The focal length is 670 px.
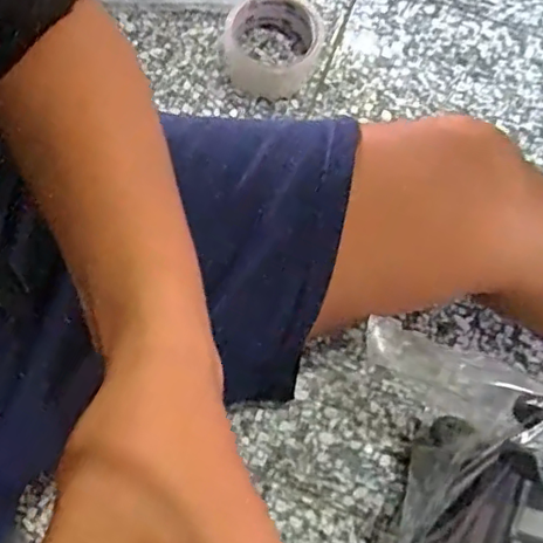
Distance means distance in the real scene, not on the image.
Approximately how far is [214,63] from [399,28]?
191mm

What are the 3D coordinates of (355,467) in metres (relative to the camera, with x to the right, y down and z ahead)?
(0.066, 0.158, 0.576)

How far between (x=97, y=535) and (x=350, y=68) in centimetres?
55.6

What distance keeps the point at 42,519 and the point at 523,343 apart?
42.2cm

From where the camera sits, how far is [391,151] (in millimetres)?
479

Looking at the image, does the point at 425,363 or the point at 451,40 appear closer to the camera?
the point at 425,363

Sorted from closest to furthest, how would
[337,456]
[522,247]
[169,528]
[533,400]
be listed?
[169,528]
[533,400]
[522,247]
[337,456]

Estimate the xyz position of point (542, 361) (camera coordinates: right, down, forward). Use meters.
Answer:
(0.230, 0.075, 0.622)

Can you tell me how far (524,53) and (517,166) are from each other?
26.3cm

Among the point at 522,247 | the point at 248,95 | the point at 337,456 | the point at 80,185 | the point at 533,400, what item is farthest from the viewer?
the point at 248,95

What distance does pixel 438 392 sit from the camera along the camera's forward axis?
601 mm

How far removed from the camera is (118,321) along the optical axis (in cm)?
24.1

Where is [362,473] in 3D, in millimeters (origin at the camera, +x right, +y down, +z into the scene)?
(71, 162, 575)

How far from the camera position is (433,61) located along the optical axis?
673 millimetres

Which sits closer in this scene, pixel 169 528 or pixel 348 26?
pixel 169 528

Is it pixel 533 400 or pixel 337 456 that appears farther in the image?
pixel 337 456

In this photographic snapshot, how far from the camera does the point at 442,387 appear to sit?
602mm

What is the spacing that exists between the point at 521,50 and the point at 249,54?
0.888 ft

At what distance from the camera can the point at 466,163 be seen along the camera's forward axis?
1.554 ft

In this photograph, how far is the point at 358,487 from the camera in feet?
1.88

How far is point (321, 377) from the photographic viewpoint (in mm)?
593

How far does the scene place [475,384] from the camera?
0.60 m

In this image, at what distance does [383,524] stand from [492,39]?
1.544ft
